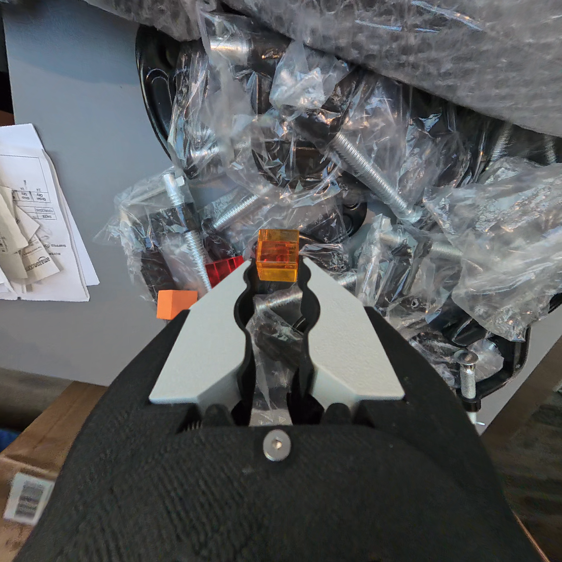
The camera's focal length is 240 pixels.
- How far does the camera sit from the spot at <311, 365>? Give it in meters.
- 0.072 meters
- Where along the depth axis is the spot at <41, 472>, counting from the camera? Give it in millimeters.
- 262 millimeters
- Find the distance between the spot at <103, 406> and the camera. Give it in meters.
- 0.061 meters
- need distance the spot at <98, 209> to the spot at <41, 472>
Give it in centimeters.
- 29.8 centimeters
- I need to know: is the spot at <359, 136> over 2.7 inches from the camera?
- yes
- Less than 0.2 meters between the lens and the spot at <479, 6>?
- yes
